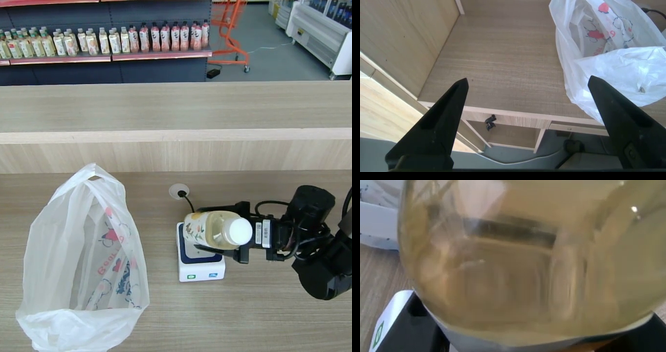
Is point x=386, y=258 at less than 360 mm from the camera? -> yes
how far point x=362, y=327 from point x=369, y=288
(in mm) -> That's roughly 38 mm.
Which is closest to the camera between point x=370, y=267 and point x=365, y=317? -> Going with point x=365, y=317.
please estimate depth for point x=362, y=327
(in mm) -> Depth: 164 mm.
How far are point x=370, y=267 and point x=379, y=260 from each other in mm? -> That's roughly 12 mm.
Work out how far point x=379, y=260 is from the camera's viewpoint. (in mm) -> About 213 mm.
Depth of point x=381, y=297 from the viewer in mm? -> Maybe 189 mm.
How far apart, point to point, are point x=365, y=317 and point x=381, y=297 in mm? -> Approximately 23 mm.
